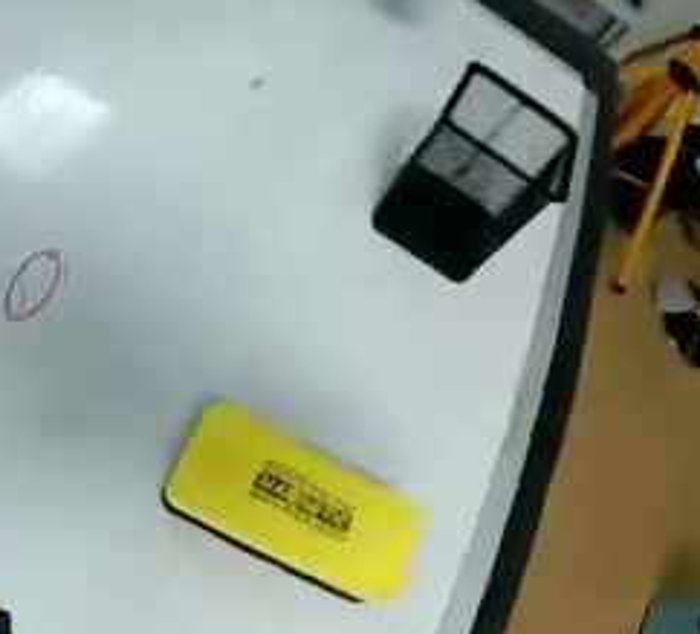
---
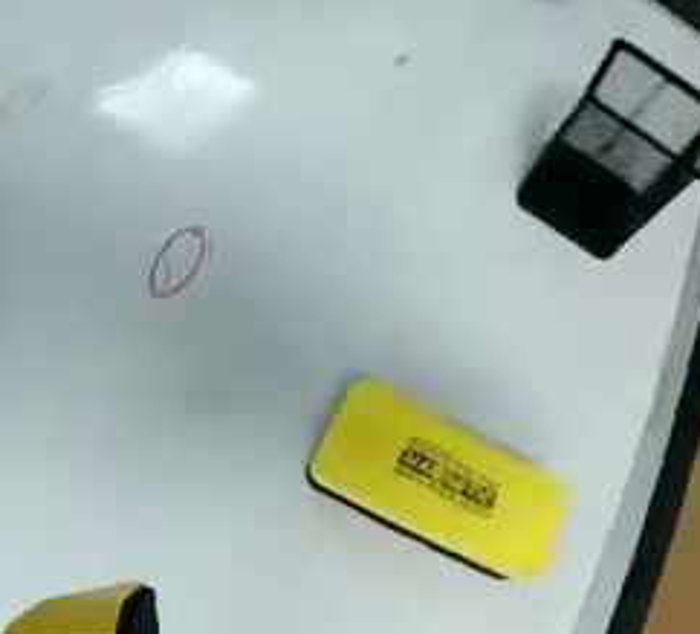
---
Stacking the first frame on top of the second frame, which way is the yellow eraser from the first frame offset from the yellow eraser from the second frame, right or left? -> Left.
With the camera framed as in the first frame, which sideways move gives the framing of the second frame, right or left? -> Left.
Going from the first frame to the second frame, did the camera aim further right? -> No.
